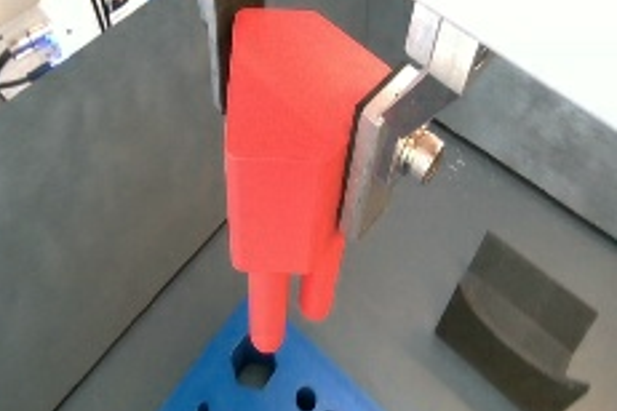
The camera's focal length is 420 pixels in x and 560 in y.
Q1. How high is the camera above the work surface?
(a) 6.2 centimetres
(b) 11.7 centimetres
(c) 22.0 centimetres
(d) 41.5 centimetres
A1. (d)

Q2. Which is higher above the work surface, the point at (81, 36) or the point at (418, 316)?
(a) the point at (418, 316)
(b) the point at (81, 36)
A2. (b)

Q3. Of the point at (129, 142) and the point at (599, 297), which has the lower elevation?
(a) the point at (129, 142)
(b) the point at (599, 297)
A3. (b)

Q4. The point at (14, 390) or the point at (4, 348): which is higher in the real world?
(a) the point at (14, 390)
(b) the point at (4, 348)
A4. (b)

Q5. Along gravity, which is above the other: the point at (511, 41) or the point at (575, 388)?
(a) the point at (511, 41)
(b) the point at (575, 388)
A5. (a)

